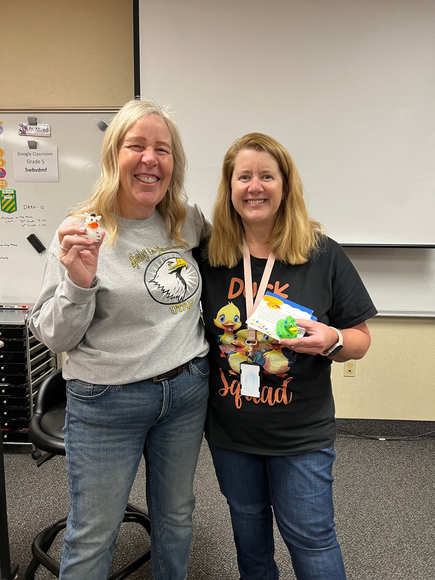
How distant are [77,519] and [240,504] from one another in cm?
49

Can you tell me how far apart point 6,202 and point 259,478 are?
2556mm

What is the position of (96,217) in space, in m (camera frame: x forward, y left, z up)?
(1.02, 0.31, 0.19)

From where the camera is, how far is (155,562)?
1287 mm

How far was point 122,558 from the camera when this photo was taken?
1720 mm

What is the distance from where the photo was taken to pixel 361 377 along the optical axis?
2.77 m

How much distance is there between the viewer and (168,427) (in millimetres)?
1173

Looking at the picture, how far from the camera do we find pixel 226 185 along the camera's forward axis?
1298mm

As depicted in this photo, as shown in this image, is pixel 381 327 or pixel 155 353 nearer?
pixel 155 353

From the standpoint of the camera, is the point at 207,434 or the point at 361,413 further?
the point at 361,413

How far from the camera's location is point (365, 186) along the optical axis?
2.55 metres

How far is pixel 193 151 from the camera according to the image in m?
2.57

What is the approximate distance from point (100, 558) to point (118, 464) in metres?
0.27

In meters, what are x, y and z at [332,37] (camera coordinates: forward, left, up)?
(2.42, -0.70, 1.54)

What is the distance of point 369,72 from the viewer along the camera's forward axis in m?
2.44

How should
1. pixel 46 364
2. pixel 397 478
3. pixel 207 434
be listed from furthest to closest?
pixel 46 364 > pixel 397 478 > pixel 207 434

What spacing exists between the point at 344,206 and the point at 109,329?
1.99 metres

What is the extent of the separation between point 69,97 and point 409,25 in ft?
7.41

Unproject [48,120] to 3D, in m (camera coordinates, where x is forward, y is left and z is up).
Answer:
(2.73, 1.16, 1.17)

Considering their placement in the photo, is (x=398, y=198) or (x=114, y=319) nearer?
(x=114, y=319)

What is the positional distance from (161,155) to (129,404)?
2.33 feet

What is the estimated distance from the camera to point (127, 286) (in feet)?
3.49

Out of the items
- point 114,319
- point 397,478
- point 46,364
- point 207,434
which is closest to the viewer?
point 114,319
